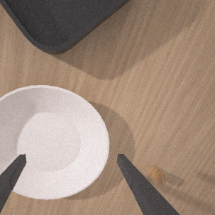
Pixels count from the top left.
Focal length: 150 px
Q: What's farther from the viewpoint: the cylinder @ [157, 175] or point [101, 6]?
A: cylinder @ [157, 175]
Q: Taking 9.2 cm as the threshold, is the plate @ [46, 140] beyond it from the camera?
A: yes
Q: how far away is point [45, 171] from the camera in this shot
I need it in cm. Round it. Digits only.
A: 22
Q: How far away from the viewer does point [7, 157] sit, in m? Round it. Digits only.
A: 0.19
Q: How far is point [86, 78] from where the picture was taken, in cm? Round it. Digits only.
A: 21
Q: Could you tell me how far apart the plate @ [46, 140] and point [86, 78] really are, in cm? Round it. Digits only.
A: 11
